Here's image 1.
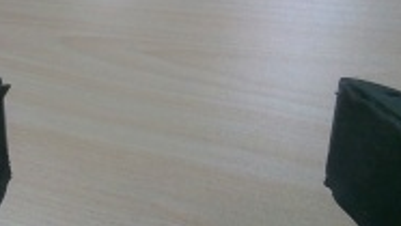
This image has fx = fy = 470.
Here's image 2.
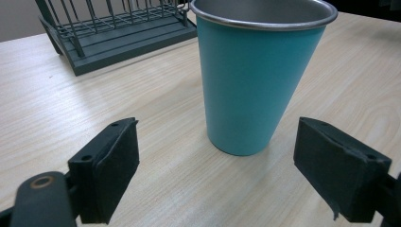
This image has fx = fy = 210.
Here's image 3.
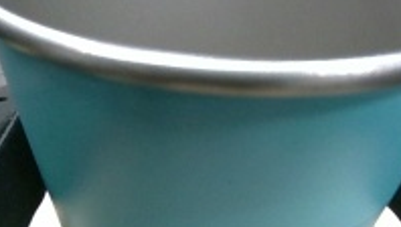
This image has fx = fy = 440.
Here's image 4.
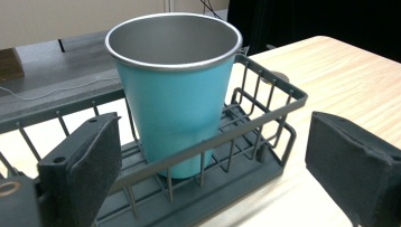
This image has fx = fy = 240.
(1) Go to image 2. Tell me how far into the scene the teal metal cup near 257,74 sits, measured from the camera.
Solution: 119 mm.
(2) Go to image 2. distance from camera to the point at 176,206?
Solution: 144 mm.
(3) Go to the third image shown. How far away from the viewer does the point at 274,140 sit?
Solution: 48 mm.
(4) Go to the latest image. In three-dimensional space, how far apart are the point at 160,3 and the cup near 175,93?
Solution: 1555 mm.
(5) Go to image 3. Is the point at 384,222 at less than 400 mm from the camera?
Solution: Yes.
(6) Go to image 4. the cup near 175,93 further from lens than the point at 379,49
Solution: No.
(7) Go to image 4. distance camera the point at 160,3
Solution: 1511 mm.
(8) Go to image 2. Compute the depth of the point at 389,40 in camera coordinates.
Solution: 387 mm.
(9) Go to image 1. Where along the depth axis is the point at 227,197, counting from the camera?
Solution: 168 mm.
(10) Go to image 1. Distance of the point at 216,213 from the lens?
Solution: 162 mm.
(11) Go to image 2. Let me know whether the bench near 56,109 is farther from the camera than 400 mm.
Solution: No.
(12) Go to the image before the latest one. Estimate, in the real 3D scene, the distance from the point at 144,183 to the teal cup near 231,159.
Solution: 12 mm.
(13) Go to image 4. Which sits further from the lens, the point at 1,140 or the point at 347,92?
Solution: The point at 347,92.
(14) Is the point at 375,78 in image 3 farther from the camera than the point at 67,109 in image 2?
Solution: No.
